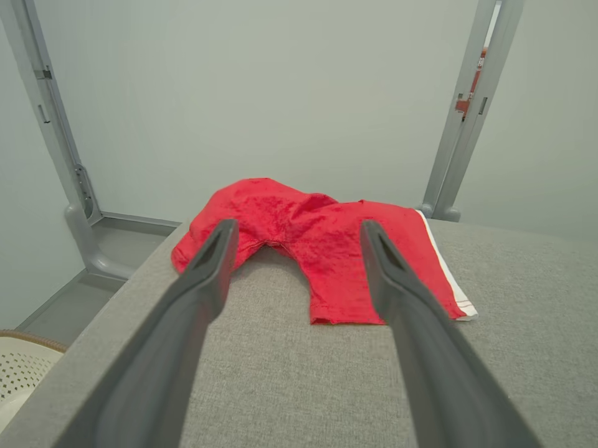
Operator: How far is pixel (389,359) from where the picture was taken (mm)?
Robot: 265
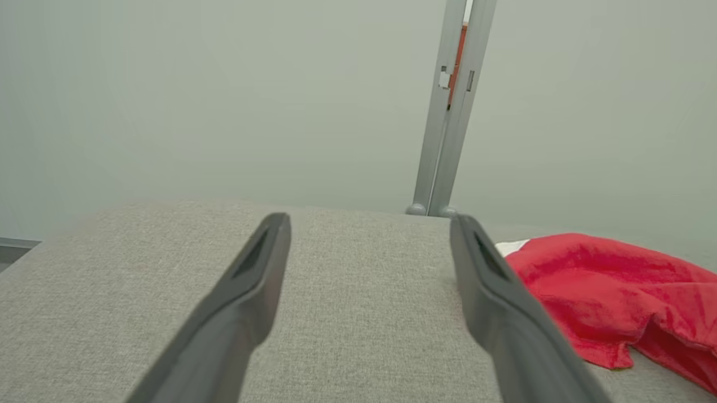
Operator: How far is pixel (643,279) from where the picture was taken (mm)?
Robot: 321
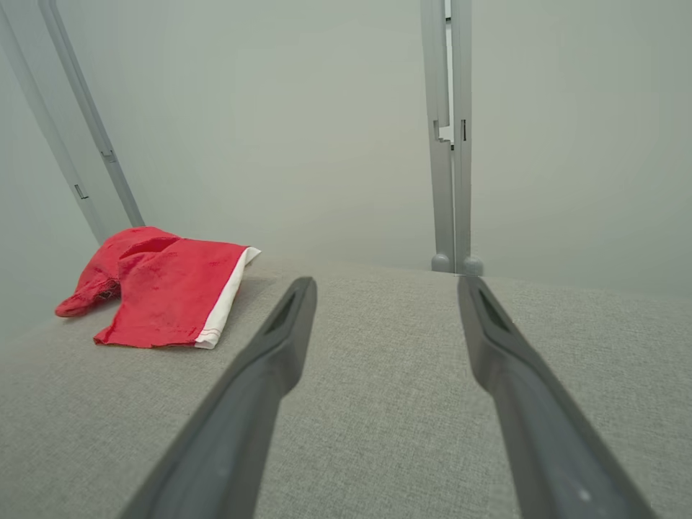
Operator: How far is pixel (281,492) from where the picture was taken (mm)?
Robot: 216
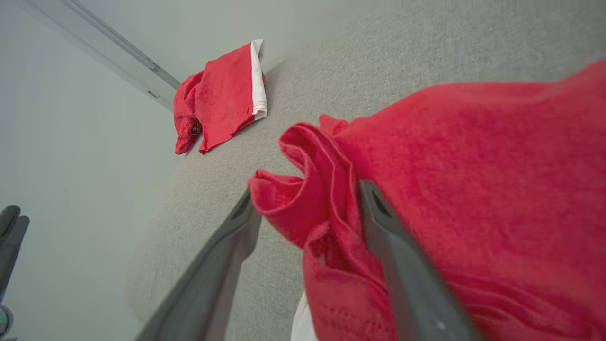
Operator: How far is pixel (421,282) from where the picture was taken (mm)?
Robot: 63
